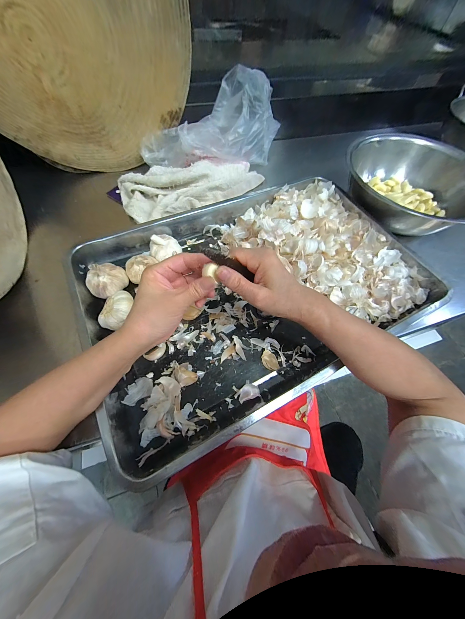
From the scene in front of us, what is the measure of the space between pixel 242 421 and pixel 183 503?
0.10 metres

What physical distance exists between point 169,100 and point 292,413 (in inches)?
28.89

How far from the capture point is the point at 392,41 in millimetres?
1227

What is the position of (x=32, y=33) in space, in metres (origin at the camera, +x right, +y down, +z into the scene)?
(-0.320, -0.442, 0.327)

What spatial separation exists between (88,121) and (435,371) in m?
0.75

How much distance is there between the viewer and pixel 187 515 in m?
0.20

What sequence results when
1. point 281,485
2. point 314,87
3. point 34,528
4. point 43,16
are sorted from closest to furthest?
point 34,528, point 281,485, point 43,16, point 314,87

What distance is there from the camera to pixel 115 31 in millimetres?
348

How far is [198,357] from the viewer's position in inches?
13.08

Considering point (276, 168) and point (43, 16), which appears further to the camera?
point (276, 168)

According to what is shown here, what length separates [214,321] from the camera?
1.169 feet

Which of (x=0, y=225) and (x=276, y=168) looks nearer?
(x=0, y=225)

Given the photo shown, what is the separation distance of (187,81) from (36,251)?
46.7cm

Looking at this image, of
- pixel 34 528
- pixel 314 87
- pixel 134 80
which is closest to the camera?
pixel 34 528

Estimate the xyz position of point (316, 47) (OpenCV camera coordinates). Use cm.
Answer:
(60.9, -189.6, 147.4)

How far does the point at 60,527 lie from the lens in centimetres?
16.3

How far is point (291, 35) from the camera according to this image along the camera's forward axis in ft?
4.92

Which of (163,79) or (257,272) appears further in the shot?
(163,79)

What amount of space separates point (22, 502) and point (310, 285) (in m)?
0.45

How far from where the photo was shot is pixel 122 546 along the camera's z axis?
14.5cm

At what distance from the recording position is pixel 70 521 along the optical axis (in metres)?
0.17

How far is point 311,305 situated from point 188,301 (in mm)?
142

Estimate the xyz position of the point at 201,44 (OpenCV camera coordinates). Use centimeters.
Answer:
(-26.2, -221.4, 170.3)
